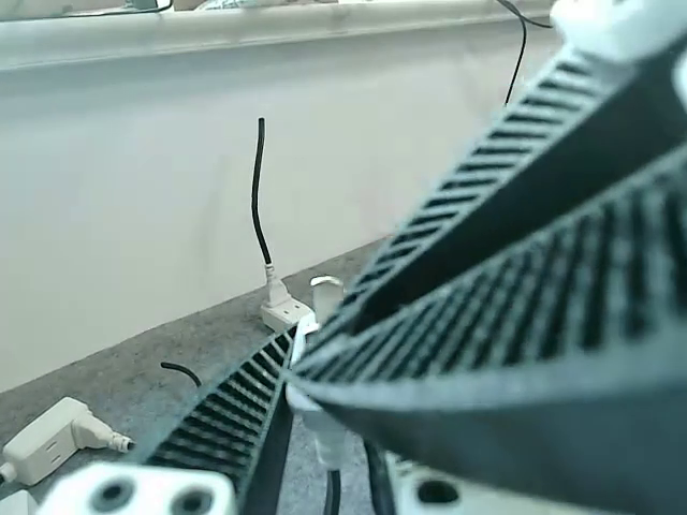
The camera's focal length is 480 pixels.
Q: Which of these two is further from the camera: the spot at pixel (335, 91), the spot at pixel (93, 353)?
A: the spot at pixel (335, 91)
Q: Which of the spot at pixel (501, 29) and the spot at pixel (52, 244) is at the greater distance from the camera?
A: the spot at pixel (501, 29)
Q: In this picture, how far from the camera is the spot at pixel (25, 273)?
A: about 0.41 m
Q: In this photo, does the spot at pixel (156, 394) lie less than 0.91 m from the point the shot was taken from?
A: yes
